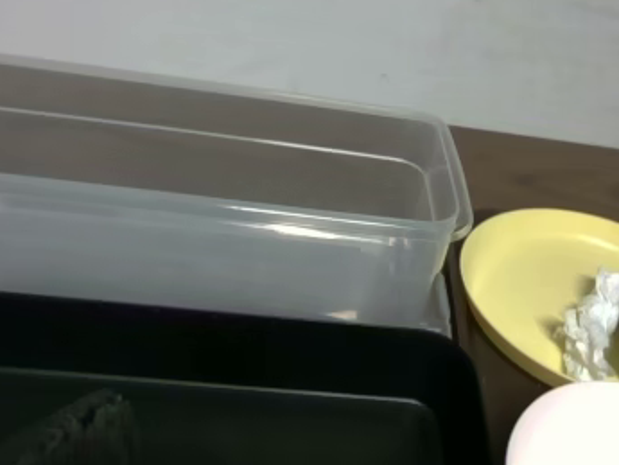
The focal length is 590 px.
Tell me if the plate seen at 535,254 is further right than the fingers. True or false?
True
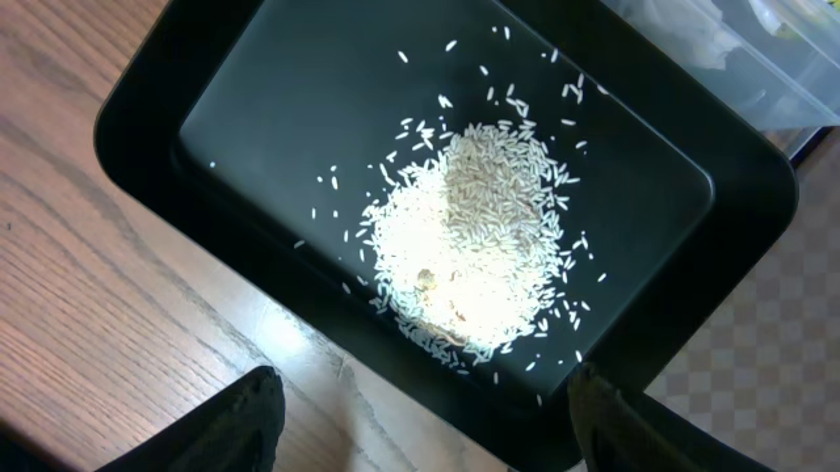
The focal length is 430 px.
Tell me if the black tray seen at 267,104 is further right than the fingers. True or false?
False
